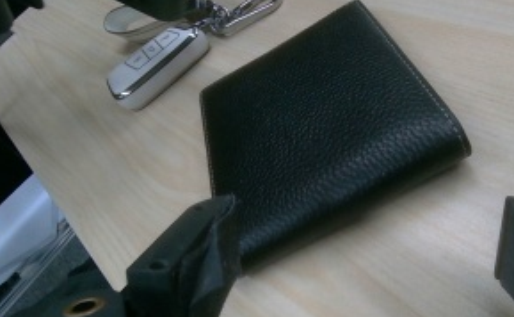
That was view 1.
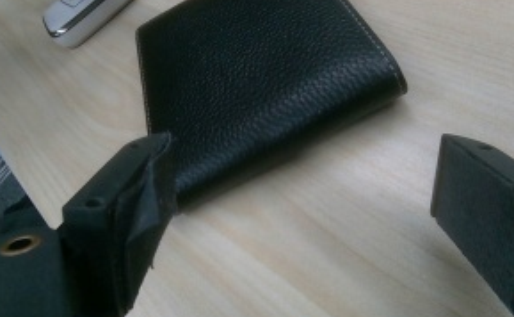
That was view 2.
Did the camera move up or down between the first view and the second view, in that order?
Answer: Down
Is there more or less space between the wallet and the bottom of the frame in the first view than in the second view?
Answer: Less
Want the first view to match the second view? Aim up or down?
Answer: Down
